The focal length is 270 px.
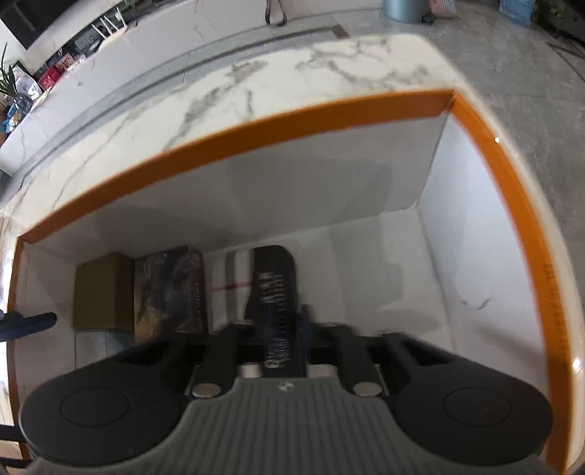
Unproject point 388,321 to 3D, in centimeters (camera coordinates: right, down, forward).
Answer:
(6.9, 5.1, 17.3)

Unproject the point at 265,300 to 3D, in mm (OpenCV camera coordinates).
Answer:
(-12, 30, 150)

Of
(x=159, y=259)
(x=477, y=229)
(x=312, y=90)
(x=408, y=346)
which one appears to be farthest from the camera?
(x=312, y=90)

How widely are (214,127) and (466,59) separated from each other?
1201mm

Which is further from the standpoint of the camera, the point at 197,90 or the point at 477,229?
the point at 197,90

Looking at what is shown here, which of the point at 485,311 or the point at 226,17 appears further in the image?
the point at 226,17

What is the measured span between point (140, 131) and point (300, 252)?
0.291m

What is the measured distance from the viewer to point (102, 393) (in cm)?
4.6

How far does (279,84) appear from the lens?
28.3cm

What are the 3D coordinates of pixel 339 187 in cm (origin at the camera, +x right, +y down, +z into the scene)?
(3.1, -3.5, 15.7)

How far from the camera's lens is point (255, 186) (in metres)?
0.144

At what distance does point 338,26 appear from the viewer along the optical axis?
99.9 centimetres

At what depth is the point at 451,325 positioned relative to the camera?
0.157 m

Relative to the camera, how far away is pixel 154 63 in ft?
3.870

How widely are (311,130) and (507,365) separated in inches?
5.65

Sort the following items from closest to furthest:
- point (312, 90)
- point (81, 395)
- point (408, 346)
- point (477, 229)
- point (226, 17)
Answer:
point (81, 395)
point (408, 346)
point (477, 229)
point (312, 90)
point (226, 17)

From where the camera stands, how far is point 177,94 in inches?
12.88

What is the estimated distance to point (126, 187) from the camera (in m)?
0.124

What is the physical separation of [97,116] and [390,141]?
1.759 metres

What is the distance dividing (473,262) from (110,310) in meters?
0.238

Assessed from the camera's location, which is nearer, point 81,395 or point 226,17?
point 81,395

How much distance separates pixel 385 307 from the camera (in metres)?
0.177
